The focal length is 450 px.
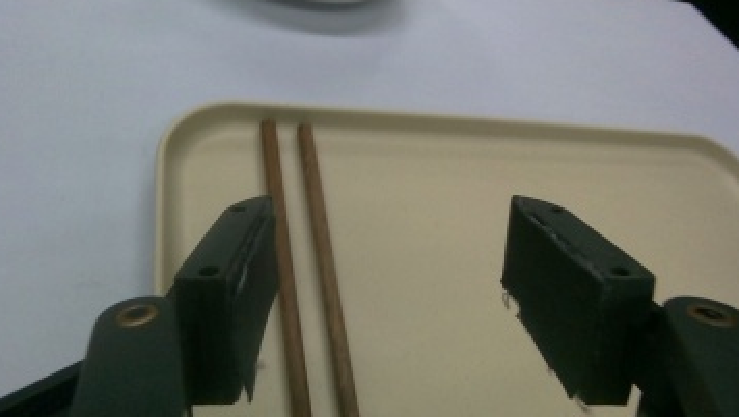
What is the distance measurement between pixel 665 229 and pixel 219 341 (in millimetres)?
281

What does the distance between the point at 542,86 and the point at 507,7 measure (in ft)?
0.33

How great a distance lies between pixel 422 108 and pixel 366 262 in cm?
11.7

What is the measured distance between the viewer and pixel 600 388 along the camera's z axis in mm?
79

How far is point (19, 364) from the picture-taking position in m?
0.13

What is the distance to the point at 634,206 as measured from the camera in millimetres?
272

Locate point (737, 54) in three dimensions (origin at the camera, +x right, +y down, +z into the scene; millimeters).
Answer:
(384, -161, 485)

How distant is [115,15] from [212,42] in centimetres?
5.1

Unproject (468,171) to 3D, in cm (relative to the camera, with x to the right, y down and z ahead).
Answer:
(5.2, -2.0, 24.0)

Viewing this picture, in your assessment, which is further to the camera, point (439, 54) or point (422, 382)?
point (439, 54)

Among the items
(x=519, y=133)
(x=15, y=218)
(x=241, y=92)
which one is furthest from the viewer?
(x=519, y=133)

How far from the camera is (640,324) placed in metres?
0.07

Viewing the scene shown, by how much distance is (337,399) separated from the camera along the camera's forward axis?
0.502 ft

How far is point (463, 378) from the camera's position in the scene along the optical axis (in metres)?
0.17

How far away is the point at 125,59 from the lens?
212mm

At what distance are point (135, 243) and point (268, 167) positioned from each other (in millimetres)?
61

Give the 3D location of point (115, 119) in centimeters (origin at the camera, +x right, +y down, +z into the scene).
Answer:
(-11.1, -3.9, 19.0)

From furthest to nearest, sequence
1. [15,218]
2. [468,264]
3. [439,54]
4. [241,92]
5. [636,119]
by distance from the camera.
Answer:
[636,119] → [439,54] → [241,92] → [468,264] → [15,218]

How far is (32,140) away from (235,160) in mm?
80

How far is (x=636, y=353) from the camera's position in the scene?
76mm

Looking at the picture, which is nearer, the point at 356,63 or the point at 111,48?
the point at 111,48

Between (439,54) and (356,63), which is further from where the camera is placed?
(439,54)

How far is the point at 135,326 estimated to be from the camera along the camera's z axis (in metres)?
0.06
